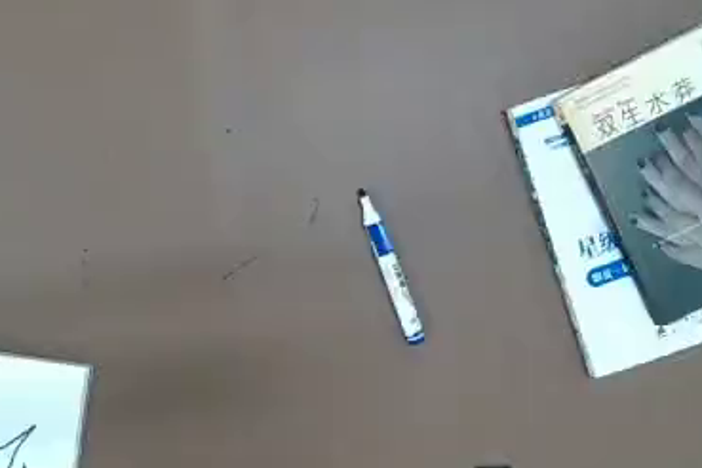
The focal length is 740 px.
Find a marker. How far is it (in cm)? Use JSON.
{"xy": [390, 269], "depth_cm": 61.3}
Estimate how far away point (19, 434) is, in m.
0.619
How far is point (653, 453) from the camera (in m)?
0.629
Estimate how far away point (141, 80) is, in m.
0.610
